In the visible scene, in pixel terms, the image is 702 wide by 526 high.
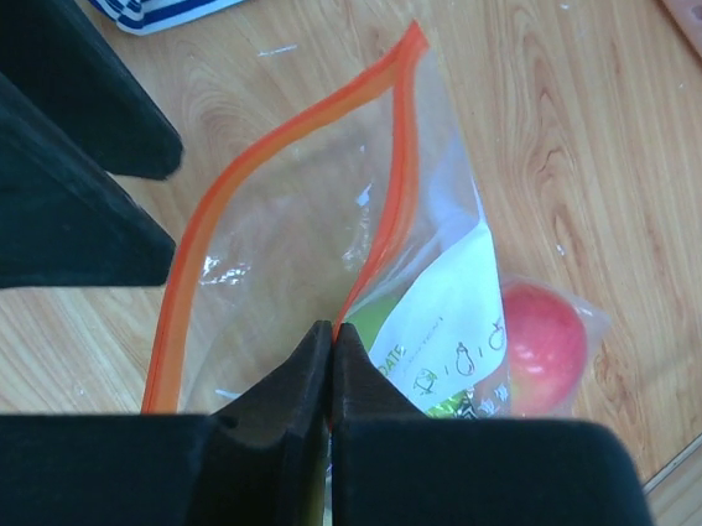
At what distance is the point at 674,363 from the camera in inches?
16.23

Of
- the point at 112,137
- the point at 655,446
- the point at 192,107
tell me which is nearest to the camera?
the point at 112,137

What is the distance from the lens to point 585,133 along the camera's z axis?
343mm

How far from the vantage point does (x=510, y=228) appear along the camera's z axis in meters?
0.33

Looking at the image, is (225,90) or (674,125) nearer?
(225,90)

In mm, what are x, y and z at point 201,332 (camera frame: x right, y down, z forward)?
(-84, 39, 270)

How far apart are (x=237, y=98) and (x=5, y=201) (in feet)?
0.64

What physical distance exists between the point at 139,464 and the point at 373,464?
0.60 inches

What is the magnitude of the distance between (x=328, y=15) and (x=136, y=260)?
0.22 meters

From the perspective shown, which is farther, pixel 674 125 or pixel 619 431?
pixel 619 431

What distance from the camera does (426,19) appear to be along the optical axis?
0.951 feet

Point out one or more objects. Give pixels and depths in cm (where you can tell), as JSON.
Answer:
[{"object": "red apple", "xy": [542, 347], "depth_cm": 27.2}, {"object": "white label", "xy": [452, 324]}, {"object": "zip-top bag", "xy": [285, 225], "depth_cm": 27.9}]

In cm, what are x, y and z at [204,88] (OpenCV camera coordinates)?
(-7.7, -9.1, 25.4)

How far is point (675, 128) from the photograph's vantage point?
372mm

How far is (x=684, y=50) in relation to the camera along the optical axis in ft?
1.19

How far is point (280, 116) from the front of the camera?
0.27 m

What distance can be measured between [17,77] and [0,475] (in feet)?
0.36

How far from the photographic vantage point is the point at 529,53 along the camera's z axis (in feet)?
1.04
